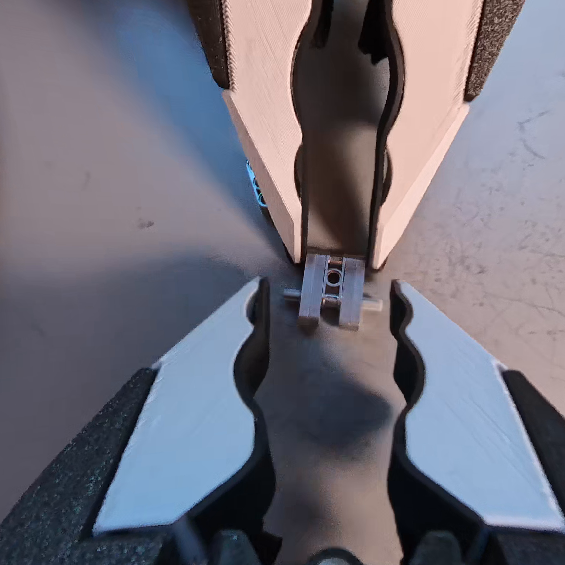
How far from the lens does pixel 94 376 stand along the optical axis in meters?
0.17

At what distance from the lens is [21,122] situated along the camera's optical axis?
0.665 ft

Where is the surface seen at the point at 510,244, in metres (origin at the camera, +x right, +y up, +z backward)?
(0.097, 0.015, -0.159)

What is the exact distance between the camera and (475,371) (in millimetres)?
87

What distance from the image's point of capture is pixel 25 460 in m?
0.16

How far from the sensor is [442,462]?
0.215 feet

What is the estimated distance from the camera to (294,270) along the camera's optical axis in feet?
0.55

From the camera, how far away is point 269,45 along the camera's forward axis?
122 mm

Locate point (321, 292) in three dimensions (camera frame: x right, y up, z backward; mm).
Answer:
(16, -5, -156)

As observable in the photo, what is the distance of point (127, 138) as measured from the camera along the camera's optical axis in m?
0.20

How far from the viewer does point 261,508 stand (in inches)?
2.80
